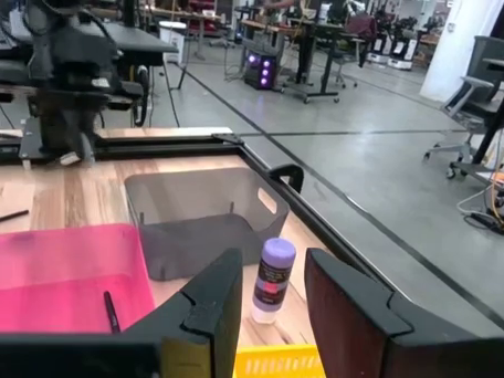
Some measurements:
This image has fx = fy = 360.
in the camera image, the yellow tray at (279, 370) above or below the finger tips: Below.
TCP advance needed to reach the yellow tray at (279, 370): 14.4 cm.
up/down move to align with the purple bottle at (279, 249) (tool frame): 11.6 cm down.
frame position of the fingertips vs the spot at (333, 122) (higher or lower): Lower.
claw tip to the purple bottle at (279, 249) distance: 25.2 cm.
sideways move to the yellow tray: 2.2 cm right.
